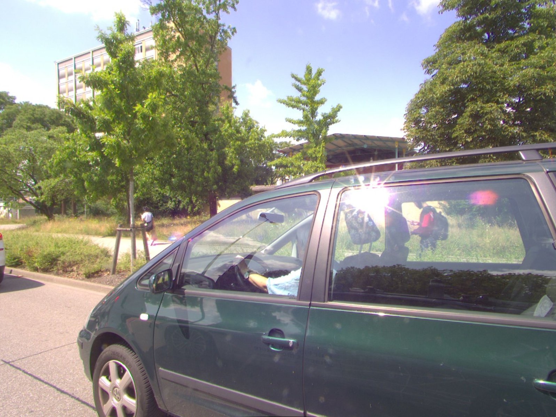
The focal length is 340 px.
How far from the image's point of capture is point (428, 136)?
1449 centimetres

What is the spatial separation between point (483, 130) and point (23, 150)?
34.5 metres

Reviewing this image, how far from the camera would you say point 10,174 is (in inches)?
1074

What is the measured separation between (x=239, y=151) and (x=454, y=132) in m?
10.4

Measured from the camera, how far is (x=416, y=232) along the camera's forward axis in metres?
1.46

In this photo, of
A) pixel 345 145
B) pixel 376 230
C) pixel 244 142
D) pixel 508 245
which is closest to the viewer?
pixel 508 245

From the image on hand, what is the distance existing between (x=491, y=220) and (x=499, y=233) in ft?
0.34

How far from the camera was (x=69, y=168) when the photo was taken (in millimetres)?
17614

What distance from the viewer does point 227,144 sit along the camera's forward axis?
19827 millimetres

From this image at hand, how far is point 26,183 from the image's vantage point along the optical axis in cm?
2747

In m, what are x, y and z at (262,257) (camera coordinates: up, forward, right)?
(-0.46, 3.34, -0.15)

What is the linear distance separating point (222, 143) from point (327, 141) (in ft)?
27.6

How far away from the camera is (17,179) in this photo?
2756 centimetres

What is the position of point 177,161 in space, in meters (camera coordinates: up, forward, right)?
(2.57, 19.32, -5.66)

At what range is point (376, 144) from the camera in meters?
45.8

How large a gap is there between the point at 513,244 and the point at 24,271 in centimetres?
1093

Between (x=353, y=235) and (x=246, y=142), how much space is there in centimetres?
1719

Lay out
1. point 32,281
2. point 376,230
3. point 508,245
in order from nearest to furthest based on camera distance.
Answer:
point 508,245
point 376,230
point 32,281

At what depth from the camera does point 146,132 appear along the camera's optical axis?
726 centimetres

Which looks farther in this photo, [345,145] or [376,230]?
[345,145]

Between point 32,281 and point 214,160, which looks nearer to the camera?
point 32,281

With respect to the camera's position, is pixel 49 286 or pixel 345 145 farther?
pixel 345 145

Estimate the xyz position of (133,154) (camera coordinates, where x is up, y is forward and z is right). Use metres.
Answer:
(1.17, 7.71, -3.25)
